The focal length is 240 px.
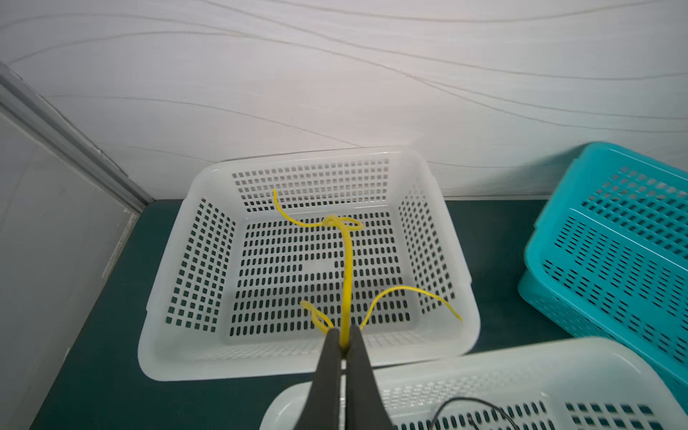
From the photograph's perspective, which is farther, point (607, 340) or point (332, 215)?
point (332, 215)

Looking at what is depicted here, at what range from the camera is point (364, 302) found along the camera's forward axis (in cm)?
34.5

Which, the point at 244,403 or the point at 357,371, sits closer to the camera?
the point at 357,371

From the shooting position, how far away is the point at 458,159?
1.238 ft

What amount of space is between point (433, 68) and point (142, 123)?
38.4cm

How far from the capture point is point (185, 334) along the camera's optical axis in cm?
28.6

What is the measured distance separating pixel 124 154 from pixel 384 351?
46.9cm

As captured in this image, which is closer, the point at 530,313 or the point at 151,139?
the point at 530,313

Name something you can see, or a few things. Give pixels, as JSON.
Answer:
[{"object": "yellow cable", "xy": [348, 268]}]

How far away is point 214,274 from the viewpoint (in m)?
0.34

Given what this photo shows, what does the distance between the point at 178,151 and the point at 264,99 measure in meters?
0.18

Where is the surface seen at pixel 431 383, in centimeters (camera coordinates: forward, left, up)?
(22.1, -8.4, -15.1)

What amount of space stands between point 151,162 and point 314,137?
0.28 m

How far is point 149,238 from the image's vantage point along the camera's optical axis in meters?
0.43

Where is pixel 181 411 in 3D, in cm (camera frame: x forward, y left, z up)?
(29.8, 19.6, -23.6)

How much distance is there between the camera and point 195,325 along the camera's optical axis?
305mm

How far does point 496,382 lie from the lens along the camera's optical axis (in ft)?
0.83

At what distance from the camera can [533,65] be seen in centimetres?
26.3
